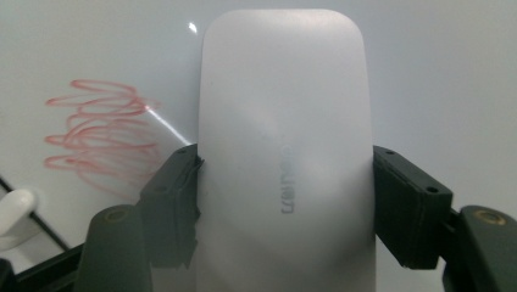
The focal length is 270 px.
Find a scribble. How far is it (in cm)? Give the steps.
Position in the image: (100, 133)
Endpoints: (84, 180), (125, 84)
Span in the image = √((125 - 84)² + (180 - 84)²) = 104 px
Real span ≈ 4.8 cm
Distance = focal length · real span / span in the image = 270 · 4.8 / 104 = 12.5 cm
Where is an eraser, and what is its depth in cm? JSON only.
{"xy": [283, 140], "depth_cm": 8.5}
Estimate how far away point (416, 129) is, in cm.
13.0
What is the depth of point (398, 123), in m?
0.131
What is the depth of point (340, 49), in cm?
9.1
